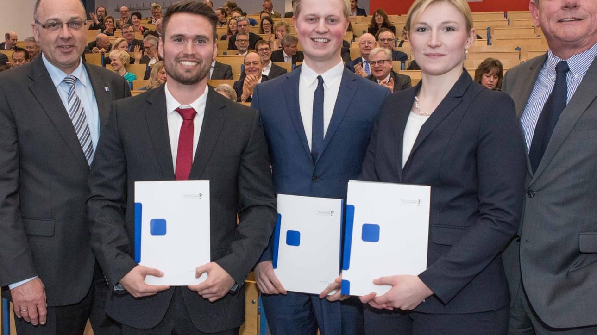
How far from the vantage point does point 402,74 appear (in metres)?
6.29

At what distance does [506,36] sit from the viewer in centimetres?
897

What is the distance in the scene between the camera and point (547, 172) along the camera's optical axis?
1641mm

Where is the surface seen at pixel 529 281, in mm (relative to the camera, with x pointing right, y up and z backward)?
(639, -316, -1666)

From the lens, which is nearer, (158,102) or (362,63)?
(158,102)

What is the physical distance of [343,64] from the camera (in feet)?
6.74

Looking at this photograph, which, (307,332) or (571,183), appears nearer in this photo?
(571,183)

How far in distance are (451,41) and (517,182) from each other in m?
0.42

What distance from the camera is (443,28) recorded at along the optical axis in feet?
5.49

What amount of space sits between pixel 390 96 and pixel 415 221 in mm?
436

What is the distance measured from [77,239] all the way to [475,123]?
1251 millimetres

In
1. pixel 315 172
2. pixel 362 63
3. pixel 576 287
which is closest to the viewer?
pixel 576 287

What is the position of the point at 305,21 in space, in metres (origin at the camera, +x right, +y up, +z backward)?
(0.02, 0.47, -1.95)

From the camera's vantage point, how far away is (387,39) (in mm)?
7245

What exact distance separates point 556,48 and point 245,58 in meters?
4.86

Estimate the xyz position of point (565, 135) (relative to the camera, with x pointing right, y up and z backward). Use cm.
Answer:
(71, 8, -163)

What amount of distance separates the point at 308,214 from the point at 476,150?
21.1 inches

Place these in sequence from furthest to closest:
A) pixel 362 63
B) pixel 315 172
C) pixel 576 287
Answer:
pixel 362 63, pixel 315 172, pixel 576 287

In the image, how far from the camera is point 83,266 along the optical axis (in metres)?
1.87

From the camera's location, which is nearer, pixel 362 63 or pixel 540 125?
pixel 540 125

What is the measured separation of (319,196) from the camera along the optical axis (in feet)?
6.19

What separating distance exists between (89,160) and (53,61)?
0.35m

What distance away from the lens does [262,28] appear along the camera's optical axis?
10180 millimetres
